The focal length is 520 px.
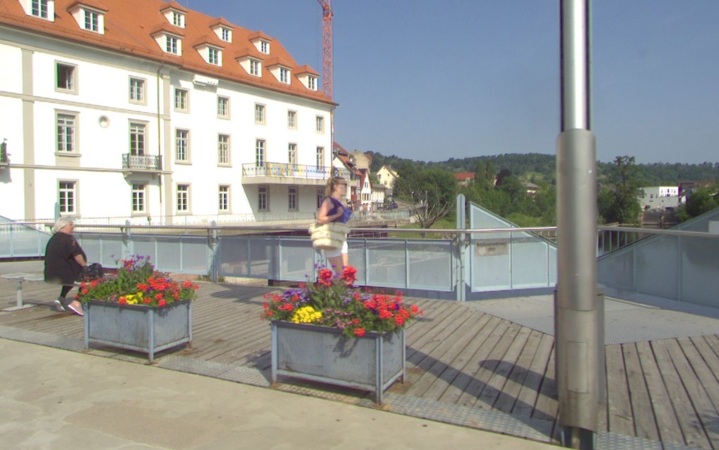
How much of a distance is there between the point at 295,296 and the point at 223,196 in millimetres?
31260

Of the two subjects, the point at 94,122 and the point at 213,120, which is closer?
the point at 94,122

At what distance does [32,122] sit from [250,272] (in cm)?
2366

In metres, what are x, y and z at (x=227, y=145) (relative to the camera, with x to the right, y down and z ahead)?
(-9.97, -5.71, 38.13)

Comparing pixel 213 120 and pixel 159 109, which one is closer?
pixel 159 109

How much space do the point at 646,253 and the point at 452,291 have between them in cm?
266

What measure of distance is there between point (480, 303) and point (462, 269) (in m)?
0.51

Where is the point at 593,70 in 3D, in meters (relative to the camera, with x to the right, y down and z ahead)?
(1.35, -0.87, 3.13)

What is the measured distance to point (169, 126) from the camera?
109 feet

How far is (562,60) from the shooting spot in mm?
3085

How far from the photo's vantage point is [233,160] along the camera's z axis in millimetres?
38198

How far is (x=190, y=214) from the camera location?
35.0 meters

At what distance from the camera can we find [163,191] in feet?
107

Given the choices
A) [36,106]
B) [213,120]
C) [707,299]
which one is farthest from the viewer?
[213,120]

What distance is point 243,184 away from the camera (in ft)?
128

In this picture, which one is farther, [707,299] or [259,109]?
[259,109]

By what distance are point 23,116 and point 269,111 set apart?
1905 centimetres

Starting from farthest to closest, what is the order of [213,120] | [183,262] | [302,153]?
[302,153] > [213,120] > [183,262]

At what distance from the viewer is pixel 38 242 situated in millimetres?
13045

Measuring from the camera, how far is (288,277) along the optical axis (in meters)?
8.80

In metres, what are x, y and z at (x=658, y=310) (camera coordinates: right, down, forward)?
(3.90, 1.07, 7.23)

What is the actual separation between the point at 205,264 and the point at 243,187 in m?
30.3

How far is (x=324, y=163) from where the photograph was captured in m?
47.3
